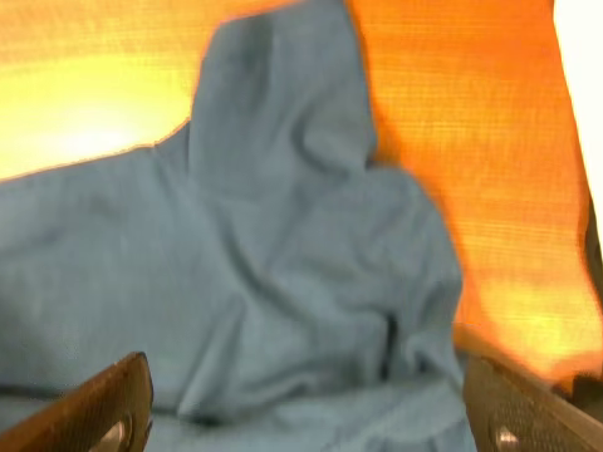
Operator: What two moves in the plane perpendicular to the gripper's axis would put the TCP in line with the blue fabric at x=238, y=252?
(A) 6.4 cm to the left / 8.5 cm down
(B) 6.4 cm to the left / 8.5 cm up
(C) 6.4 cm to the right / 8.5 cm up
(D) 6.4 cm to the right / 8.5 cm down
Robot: A
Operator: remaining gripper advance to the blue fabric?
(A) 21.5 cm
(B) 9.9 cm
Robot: A
